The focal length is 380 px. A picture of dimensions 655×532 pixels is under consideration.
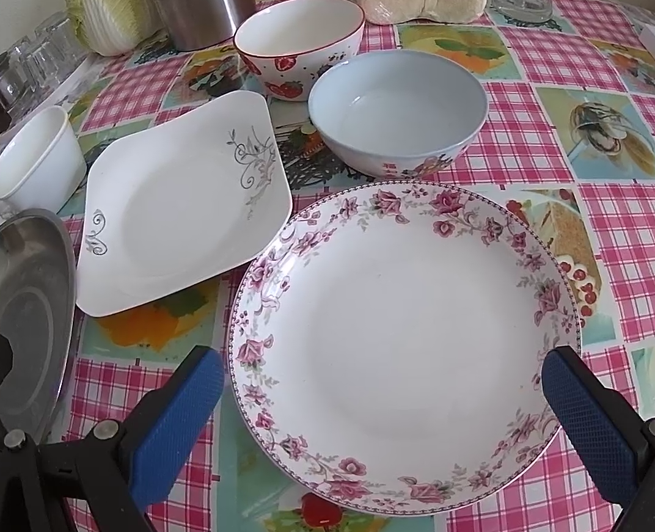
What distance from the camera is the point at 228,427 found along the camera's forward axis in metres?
0.189

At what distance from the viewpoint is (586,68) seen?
0.282 metres

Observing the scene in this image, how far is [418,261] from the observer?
0.213 metres

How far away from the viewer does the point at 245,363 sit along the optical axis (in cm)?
18.4

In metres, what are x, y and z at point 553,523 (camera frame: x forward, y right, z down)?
(0.133, 0.109, 0.138)

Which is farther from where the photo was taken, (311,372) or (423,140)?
(423,140)

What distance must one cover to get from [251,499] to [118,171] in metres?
0.265

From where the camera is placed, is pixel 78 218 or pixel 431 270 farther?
pixel 78 218

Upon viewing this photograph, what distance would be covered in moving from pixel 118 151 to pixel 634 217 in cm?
41.9

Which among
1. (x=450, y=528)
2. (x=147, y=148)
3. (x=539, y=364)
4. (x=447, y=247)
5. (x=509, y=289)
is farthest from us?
(x=147, y=148)

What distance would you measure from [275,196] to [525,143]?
0.194 m

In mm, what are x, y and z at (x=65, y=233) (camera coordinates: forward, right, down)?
(236, -204, -20)

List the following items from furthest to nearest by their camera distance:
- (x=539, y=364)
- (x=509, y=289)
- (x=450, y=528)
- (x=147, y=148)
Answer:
(x=147, y=148), (x=509, y=289), (x=539, y=364), (x=450, y=528)

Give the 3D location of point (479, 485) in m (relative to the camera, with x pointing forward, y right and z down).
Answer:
(0.136, 0.064, 0.100)

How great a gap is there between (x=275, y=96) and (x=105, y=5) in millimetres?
319

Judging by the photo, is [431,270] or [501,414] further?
[431,270]

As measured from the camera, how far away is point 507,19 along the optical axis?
34.6 centimetres

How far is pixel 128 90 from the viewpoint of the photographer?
1.206 feet

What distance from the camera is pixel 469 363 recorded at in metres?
0.182

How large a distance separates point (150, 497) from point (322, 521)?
127 millimetres

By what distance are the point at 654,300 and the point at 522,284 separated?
0.106 metres

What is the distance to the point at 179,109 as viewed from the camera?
33.1cm

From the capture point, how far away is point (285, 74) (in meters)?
0.262
